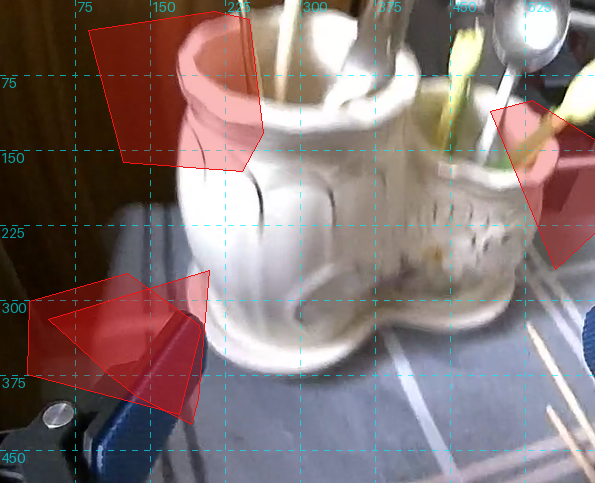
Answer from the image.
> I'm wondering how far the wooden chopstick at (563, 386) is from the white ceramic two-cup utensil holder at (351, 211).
18.2 cm
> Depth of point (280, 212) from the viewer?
15.4 cm
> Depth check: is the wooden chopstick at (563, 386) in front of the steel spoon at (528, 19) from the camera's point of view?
no
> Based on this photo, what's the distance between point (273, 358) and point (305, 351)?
1.6 cm
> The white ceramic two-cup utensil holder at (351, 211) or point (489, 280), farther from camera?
point (489, 280)
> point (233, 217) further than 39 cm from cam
no
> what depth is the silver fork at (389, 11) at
15.5 cm
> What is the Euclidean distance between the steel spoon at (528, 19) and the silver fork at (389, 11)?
10.4 cm
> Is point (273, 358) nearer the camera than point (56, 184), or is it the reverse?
point (273, 358)
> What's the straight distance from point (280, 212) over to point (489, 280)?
11.8 cm
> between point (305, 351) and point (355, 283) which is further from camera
point (305, 351)
